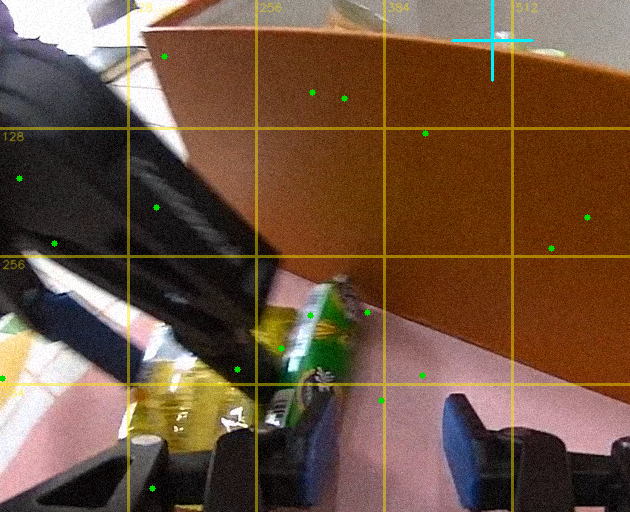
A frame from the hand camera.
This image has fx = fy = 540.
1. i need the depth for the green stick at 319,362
Approx. 17.2 centimeters
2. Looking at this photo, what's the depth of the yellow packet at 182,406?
Approx. 16.1 centimeters
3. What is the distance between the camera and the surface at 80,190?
Approx. 9.1 centimeters
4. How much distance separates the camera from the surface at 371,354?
Approx. 19.6 centimeters
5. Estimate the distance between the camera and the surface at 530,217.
Approx. 13.2 centimeters
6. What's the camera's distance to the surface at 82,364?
Approx. 22.8 centimeters
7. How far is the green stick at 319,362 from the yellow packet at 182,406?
Approx. 4.6 centimeters
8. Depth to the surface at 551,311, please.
Approx. 15.0 centimeters
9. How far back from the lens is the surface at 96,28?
Approx. 238.7 centimeters
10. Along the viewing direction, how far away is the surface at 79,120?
Approx. 8.7 centimeters
